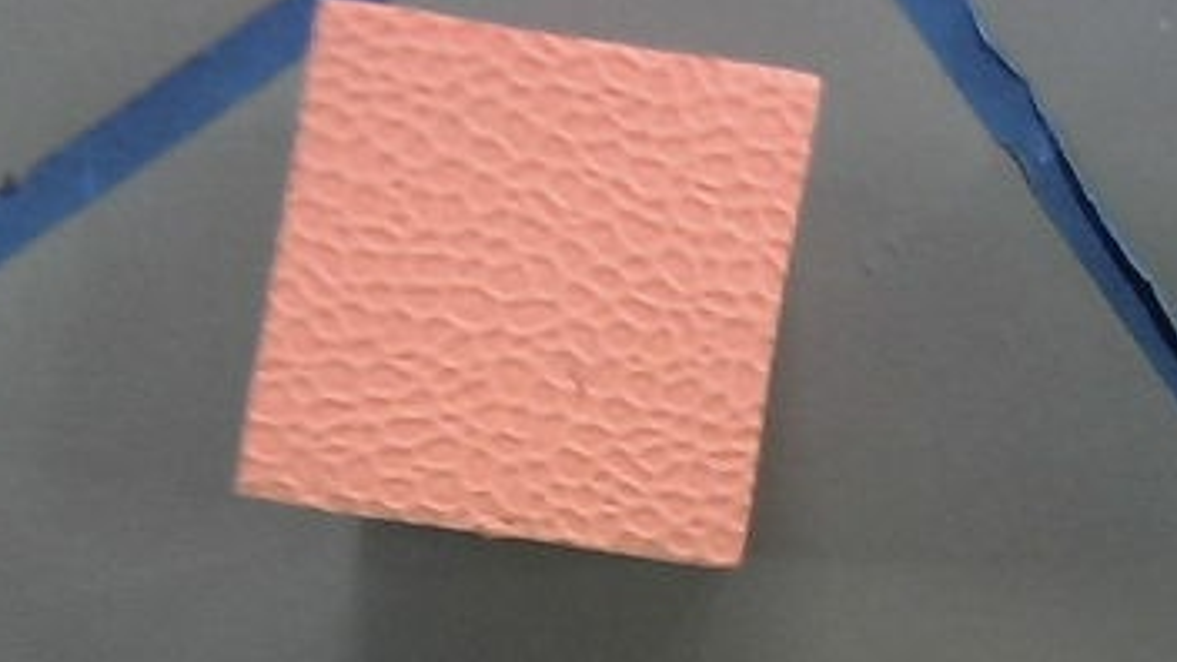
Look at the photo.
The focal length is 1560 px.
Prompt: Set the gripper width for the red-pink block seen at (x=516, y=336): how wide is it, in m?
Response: My estimate is 0.058 m.

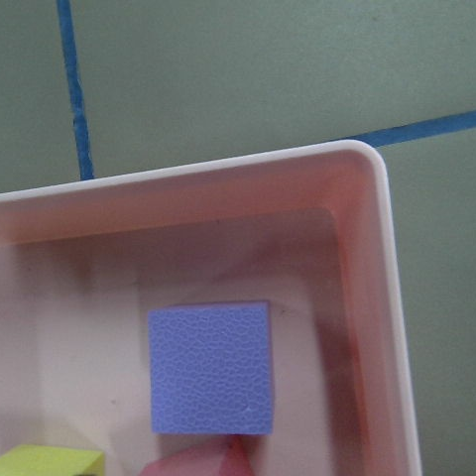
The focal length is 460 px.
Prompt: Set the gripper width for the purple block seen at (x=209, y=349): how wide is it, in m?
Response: My estimate is 0.060 m.

